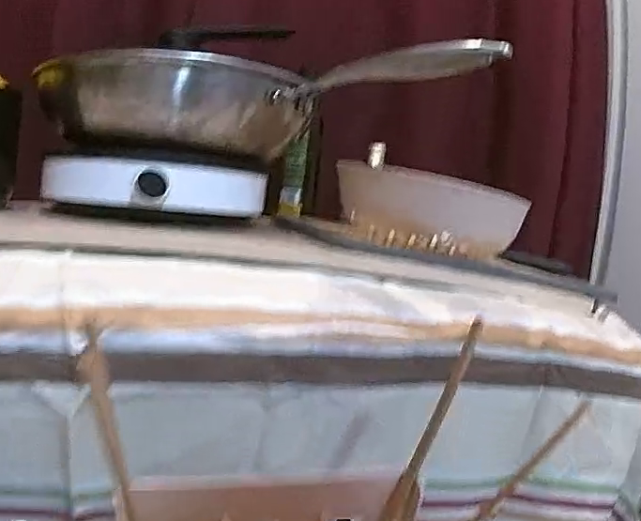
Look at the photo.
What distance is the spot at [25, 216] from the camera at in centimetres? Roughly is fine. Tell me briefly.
It's roughly 55 cm from the lens.

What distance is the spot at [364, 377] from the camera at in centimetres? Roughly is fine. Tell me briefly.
It's roughly 48 cm from the lens.

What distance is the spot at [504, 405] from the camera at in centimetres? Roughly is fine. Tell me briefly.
It's roughly 54 cm from the lens.

